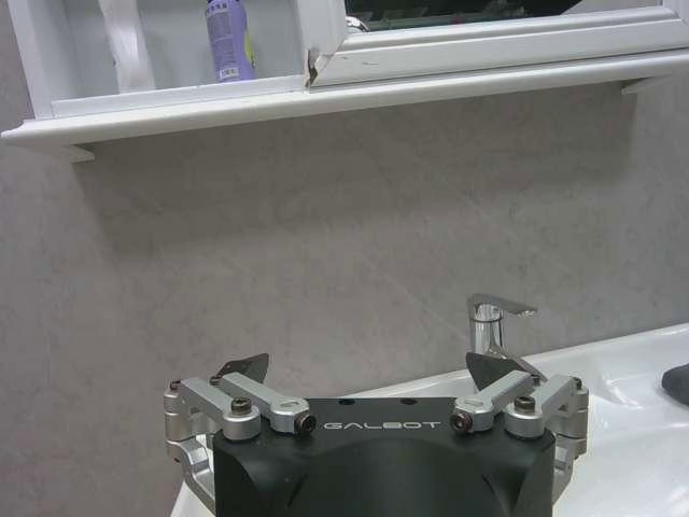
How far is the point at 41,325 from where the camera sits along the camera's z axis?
1.717 ft

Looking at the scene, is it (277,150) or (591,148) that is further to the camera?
(591,148)

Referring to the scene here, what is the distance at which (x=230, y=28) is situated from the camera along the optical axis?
44.8 centimetres

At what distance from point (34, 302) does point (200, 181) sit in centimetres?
25.2

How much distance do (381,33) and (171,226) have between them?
33.6 centimetres

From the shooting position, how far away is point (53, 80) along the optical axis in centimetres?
42.2

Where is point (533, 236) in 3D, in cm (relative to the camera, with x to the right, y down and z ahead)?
(27.3, -4.0, 61.5)

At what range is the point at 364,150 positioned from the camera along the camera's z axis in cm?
56.3

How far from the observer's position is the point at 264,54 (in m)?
0.53

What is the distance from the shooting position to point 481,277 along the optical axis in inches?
23.96

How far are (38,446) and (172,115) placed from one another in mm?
457

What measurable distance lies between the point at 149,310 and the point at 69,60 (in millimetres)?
301

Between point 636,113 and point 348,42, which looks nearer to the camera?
point 348,42

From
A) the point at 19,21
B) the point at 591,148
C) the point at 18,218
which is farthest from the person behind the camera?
the point at 591,148

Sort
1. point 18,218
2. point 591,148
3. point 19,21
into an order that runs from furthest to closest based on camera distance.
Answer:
point 591,148, point 18,218, point 19,21

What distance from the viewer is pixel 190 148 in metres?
0.53

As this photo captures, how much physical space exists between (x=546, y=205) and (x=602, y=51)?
0.21 meters

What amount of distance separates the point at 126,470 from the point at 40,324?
0.722 ft

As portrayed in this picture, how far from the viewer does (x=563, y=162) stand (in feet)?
2.00

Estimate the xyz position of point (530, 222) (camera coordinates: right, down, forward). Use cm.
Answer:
(26.7, -6.0, 61.2)

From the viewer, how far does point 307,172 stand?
1.818 feet

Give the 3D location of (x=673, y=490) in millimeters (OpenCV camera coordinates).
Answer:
(388, 268, 498)
